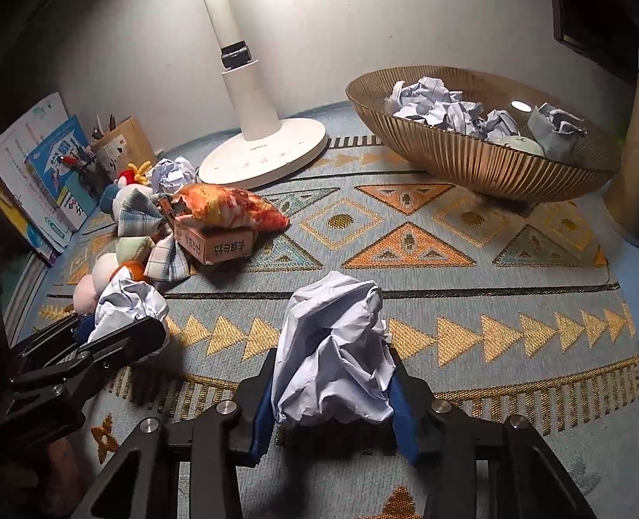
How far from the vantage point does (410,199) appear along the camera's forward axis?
20.3 centimetres

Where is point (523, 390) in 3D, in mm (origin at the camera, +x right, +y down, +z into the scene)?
(105, 64, 95)

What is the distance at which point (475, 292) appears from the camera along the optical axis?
0.457 feet

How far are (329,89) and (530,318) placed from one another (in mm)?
356

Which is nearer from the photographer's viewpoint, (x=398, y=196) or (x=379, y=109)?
(x=398, y=196)

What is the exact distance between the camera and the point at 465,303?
13.7cm

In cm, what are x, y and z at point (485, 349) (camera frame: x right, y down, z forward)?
(8.8, 4.6, 11.6)

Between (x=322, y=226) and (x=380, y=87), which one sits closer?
(x=322, y=226)

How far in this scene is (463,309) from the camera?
13.5cm

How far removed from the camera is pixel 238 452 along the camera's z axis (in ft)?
0.191

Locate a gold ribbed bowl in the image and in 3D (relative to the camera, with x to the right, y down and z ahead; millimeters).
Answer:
(479, 166), at (92, -57, 130)

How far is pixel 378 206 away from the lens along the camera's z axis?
0.667ft

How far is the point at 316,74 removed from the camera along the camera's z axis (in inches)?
12.07

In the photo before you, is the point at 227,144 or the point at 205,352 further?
the point at 227,144

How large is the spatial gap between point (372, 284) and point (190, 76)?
0.423m

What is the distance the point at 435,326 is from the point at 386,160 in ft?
0.577

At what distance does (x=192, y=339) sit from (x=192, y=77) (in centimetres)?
38.5

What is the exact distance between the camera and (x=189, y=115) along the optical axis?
0.363 meters
